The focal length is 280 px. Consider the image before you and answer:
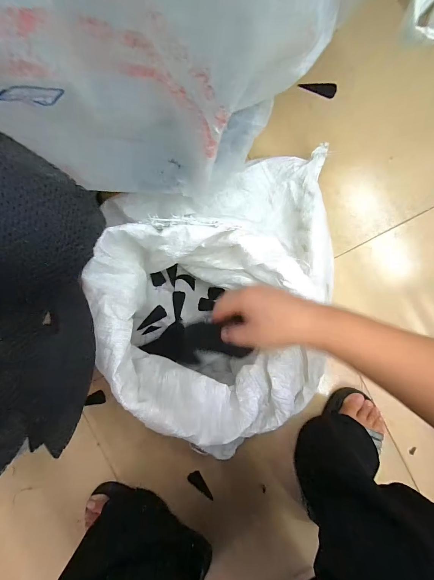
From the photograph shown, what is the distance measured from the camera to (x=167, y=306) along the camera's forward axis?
52.9 cm

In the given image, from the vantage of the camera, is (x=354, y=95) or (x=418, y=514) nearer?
(x=418, y=514)

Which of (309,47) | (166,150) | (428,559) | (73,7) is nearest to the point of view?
(73,7)

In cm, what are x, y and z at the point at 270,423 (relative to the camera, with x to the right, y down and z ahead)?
(7.4, 18.4, 38.7)

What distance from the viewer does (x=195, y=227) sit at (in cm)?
36.5

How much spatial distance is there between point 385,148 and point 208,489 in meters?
0.734

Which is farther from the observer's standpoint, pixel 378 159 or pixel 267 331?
pixel 378 159

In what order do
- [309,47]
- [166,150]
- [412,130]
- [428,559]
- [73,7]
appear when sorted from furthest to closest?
[412,130], [428,559], [166,150], [309,47], [73,7]

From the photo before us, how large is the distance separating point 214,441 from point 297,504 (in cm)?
28.8

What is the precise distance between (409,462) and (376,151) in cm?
59.2

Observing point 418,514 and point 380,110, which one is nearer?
point 418,514

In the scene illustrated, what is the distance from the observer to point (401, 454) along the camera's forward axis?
20.71 inches

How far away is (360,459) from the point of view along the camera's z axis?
0.467 m

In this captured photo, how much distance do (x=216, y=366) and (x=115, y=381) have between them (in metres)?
0.238

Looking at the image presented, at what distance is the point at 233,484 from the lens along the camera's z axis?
53.3 centimetres

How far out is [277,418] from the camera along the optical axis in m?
0.382

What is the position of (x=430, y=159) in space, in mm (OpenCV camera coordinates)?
(403, -247, 530)

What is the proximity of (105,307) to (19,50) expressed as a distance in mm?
228

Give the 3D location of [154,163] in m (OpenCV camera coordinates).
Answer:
(-0.076, -0.155, 0.344)

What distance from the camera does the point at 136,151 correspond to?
31.3 cm

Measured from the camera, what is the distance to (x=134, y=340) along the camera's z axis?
1.713ft

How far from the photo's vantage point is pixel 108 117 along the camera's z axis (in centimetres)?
24.3

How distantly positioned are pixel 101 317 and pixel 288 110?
522 mm
